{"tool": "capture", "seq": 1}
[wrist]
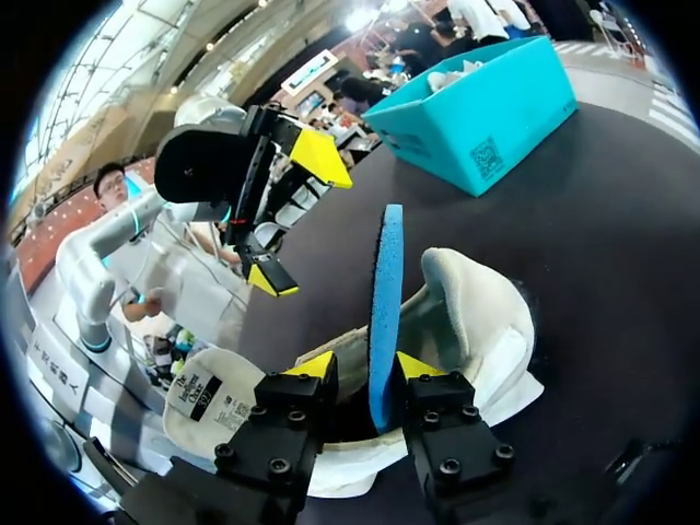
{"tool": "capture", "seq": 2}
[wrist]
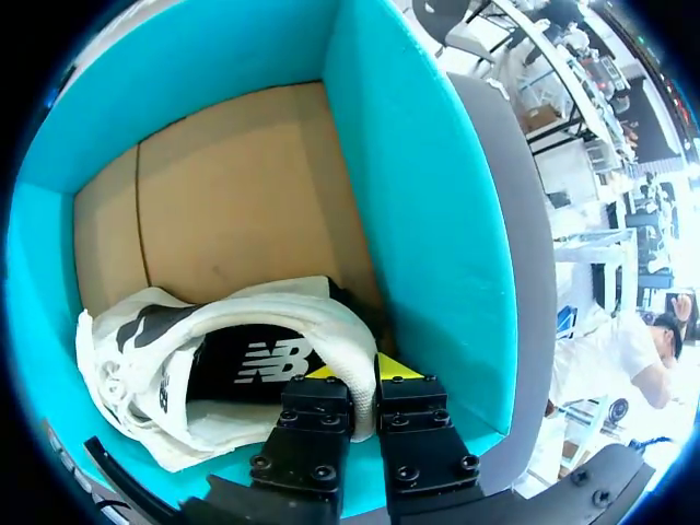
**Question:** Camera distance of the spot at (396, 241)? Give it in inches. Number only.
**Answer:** 5.7

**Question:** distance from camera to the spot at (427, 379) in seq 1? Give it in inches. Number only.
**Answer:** 3.1

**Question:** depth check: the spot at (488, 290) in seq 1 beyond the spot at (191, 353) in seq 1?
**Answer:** Nope

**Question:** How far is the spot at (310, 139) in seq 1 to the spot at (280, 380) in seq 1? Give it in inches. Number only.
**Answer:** 4.7

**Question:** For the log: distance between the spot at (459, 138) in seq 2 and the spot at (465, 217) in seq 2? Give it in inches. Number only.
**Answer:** 1.2

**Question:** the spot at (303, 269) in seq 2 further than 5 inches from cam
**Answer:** Yep

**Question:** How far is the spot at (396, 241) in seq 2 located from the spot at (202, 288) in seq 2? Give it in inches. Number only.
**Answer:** 6.3

